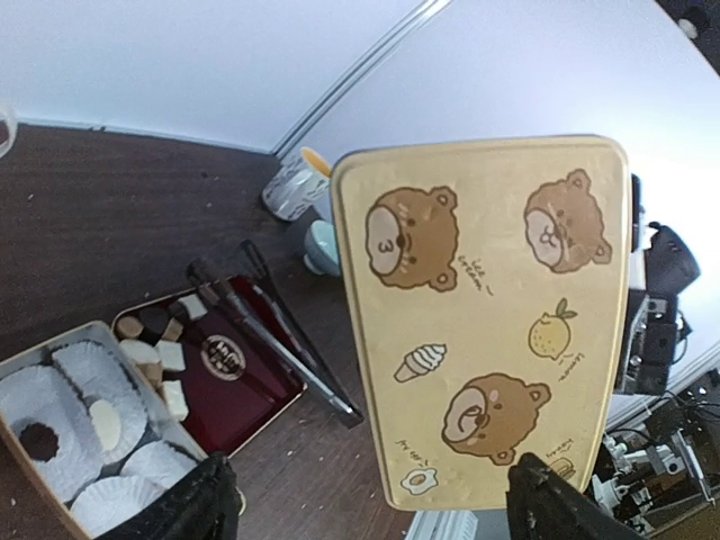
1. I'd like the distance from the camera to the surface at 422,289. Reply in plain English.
Relative to the camera, the surface at 422,289 sits at a depth of 13.1 centimetres.
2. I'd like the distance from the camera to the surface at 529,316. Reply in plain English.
Relative to the camera, the surface at 529,316 sits at a depth of 12.9 centimetres.
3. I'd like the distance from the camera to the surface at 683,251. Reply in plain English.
Relative to the camera, the surface at 683,251 sits at a depth of 23.6 centimetres.
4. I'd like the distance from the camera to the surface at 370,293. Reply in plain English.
Relative to the camera, the surface at 370,293 sits at a depth of 13.3 centimetres.
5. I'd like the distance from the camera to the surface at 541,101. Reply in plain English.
Relative to the camera, the surface at 541,101 sits at a depth of 67.9 centimetres.
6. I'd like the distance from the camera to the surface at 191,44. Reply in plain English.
Relative to the camera, the surface at 191,44 sits at a depth of 45.4 centimetres.
